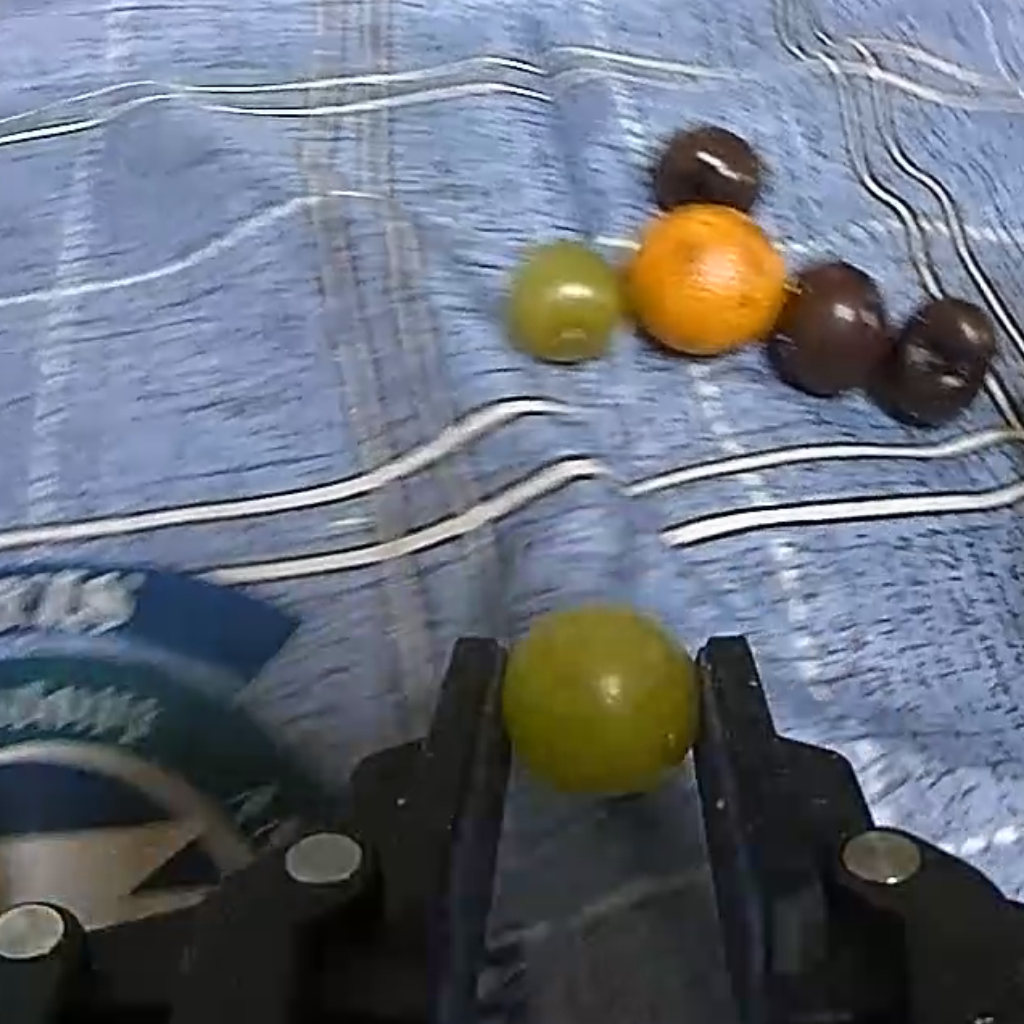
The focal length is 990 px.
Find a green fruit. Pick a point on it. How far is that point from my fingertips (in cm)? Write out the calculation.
Where the fingertips would meet: pixel (600, 666), depth ~ 13.1 cm
Green fruit: pixel (601, 699), depth ~ 10.7 cm
Forward = object depth - fingertip depth = 10.7 - 13.1 = -2.4 cm
Right of the fingertips ~ 0.0 cm
Down from the fingertips ~ -0.2 cm
Total distance = sqrt(forward**2 + right**2 + down**2) = sqrt((-2.4)**2 + 0.0**2 + (-0.2)**2) = 2.4 cm
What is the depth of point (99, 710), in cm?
14.5
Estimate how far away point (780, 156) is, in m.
0.263
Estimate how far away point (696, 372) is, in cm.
20.9
